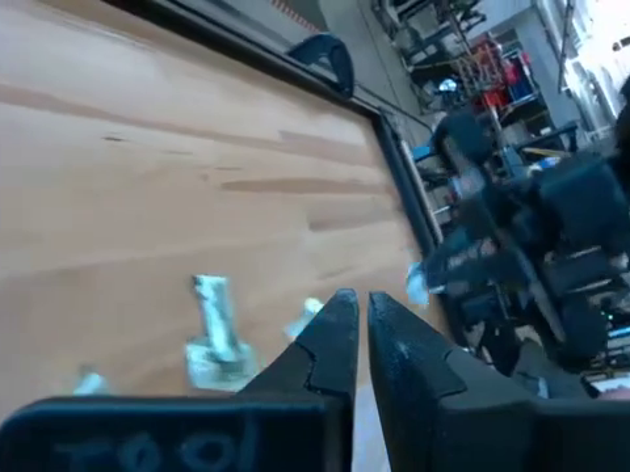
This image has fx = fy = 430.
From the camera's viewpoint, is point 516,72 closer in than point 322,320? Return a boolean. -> False
